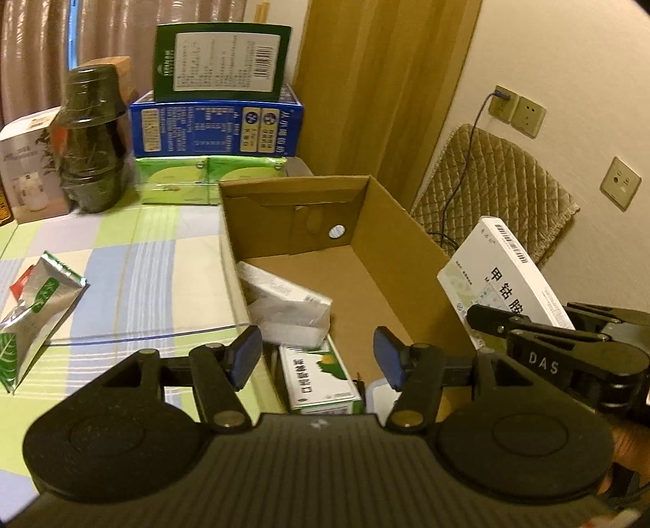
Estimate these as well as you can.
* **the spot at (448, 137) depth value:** 82.0 centimeters.
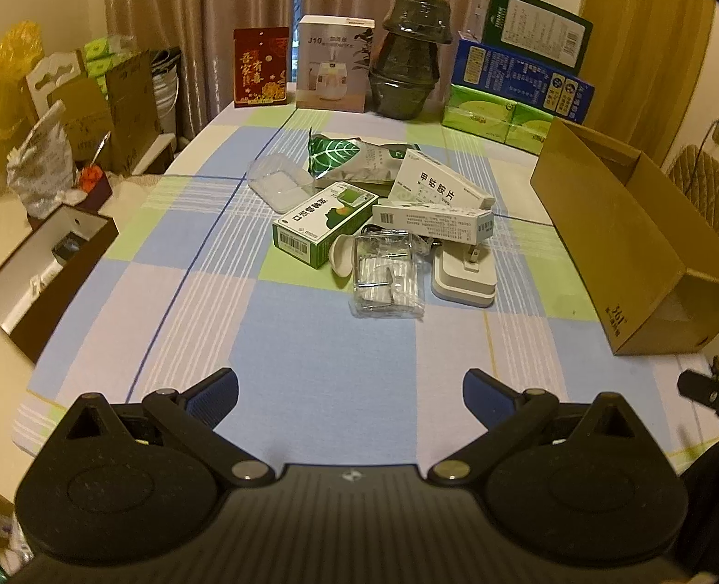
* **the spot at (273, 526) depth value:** 4.6 centimeters.
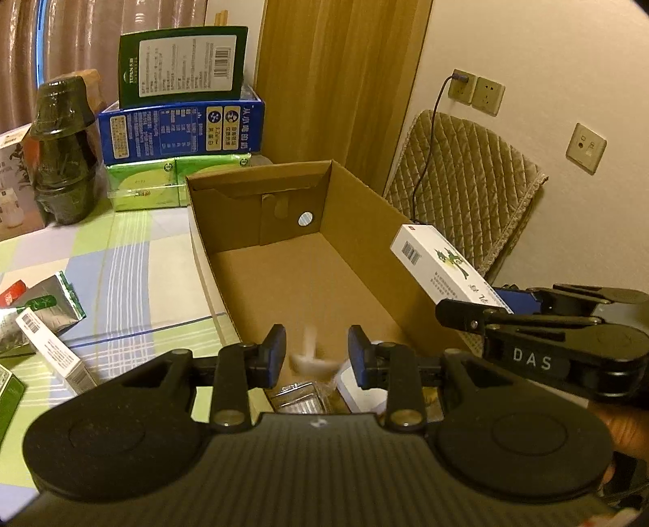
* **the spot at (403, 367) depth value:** 8.6 centimeters.
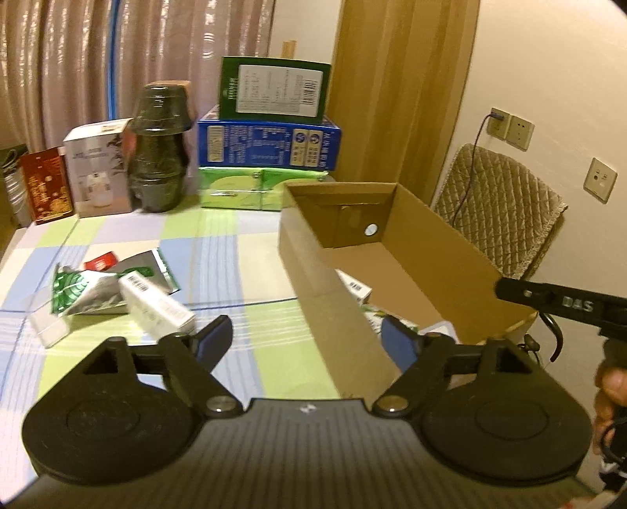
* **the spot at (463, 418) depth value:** 4.9 centimeters.
